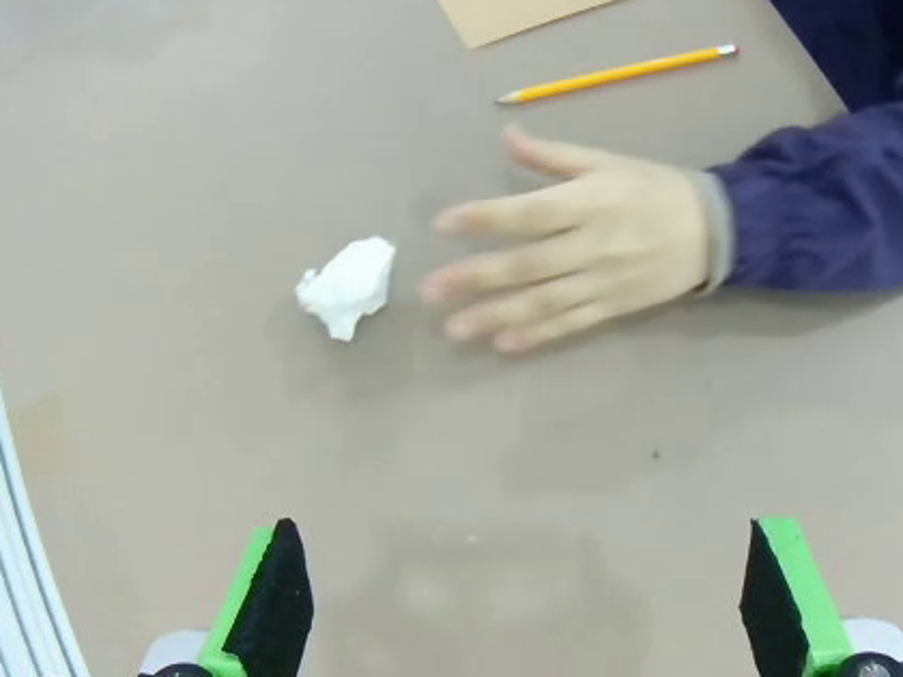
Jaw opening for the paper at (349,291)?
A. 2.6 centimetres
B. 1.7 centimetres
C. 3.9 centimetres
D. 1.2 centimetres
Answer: C
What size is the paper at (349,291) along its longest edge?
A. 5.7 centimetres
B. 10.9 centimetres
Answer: A
